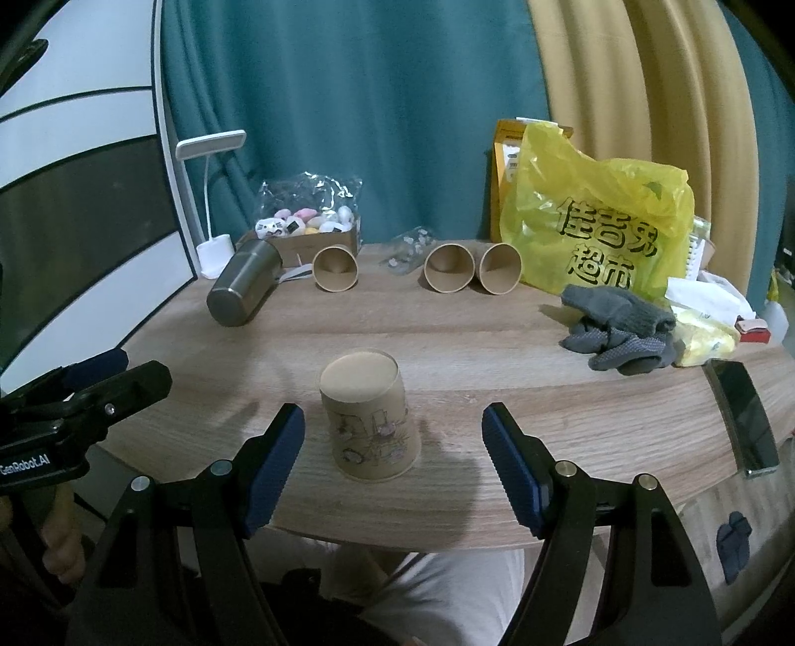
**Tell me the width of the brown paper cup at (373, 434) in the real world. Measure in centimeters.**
I'd estimate 5.0 cm.

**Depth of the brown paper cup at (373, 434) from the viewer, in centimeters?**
Approximately 18.3 cm.

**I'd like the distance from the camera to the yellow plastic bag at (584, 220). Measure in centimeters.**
I'd say 36.0 cm.

